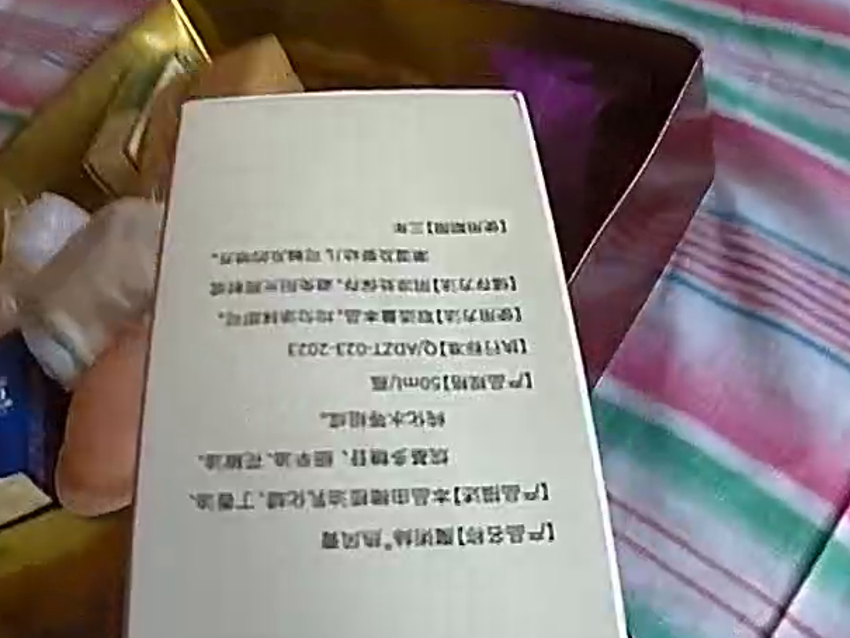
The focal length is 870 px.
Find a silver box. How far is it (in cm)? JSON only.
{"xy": [380, 474], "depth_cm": 9.1}
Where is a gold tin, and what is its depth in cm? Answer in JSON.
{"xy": [661, 165], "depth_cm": 22.9}
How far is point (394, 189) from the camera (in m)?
0.110
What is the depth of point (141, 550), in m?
0.087
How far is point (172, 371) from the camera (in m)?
0.098
